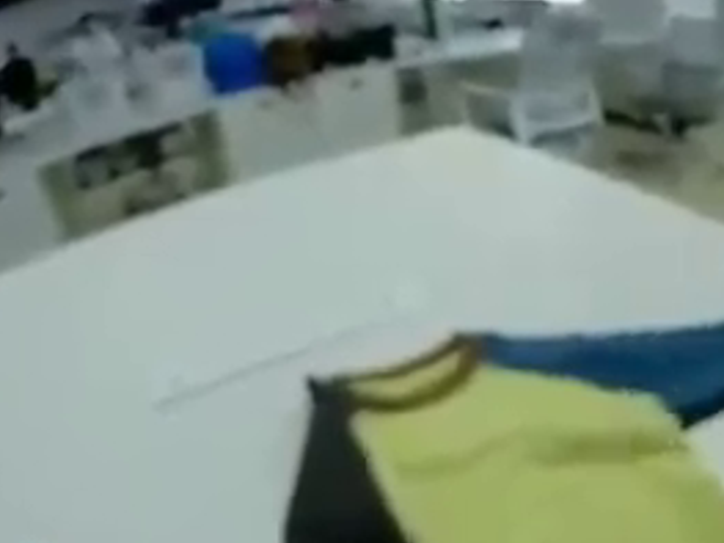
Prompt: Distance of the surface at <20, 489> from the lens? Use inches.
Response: 17.4in

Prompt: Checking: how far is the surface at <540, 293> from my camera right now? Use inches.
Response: 23.6in

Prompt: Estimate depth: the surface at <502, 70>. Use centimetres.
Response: 275.5cm

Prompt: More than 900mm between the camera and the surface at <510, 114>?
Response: Yep

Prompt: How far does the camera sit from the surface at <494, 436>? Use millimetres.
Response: 419mm

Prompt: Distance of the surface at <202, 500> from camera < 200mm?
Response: Nope

